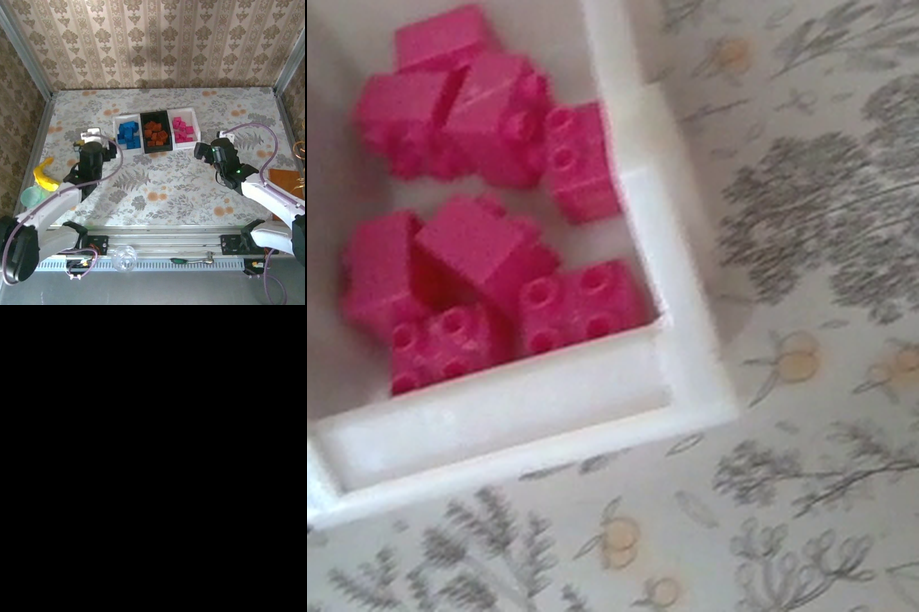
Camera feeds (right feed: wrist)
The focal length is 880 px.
far object the pink legos near (481,219) vs the pink tray near (526,430): pink legos
estimated 3D distance, the pink tray near (526,430) to the pink legos near (481,219) (millimetres): 72
the pink legos near (481,219) real width (millimetres): 35
